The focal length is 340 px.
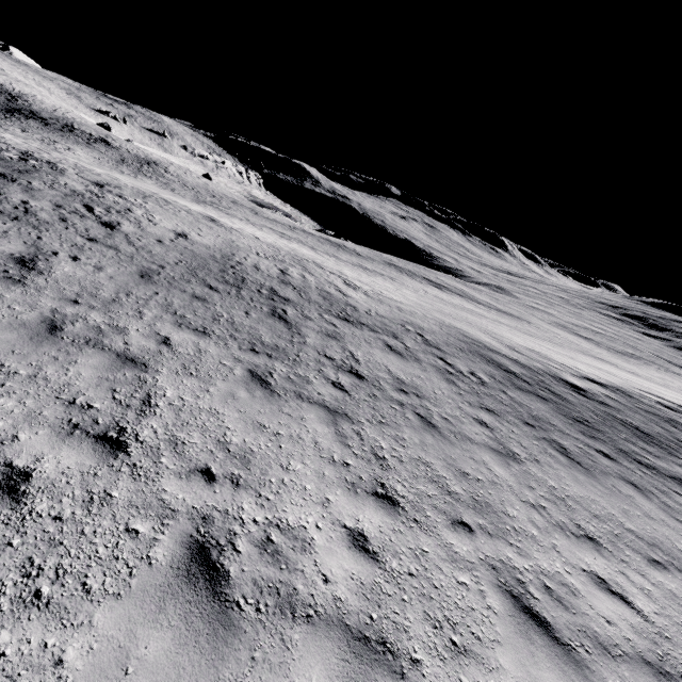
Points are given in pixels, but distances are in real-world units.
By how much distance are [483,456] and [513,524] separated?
182 cm

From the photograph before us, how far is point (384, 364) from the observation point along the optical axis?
1046 cm

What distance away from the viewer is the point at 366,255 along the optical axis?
5706 centimetres

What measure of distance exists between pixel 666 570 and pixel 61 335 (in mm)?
12051

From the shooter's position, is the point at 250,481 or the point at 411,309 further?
the point at 411,309

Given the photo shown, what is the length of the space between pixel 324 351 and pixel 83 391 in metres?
5.80

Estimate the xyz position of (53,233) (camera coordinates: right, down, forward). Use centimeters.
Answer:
(-899, -335, 1067)

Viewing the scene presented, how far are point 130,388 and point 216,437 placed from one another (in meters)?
1.78

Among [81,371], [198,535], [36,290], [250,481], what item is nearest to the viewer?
[198,535]

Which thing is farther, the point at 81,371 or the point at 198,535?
the point at 81,371

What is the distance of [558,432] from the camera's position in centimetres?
1033

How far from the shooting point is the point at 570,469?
8484 millimetres

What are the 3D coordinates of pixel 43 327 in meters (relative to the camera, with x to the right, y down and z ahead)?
(-5.66, -0.25, 6.48)

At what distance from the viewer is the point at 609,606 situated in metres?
4.99

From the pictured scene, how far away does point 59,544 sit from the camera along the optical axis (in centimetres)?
337

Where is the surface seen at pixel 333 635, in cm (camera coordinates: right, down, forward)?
(-8, 296, 343)

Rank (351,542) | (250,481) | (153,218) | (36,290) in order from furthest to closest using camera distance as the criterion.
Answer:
(153,218) → (36,290) → (250,481) → (351,542)

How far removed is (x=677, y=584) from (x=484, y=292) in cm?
6485

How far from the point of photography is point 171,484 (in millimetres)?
4406

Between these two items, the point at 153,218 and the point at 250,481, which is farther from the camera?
the point at 153,218

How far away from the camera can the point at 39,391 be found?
5059 millimetres

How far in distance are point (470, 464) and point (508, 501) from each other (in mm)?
962

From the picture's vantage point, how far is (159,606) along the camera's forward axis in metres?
3.17
